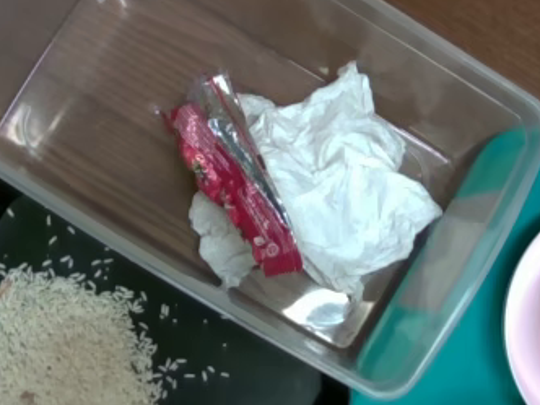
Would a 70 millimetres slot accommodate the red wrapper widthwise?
Yes
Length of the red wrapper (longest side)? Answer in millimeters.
124 millimetres
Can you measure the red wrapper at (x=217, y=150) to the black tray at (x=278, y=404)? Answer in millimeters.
176 millimetres
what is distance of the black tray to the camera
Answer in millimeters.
364 millimetres
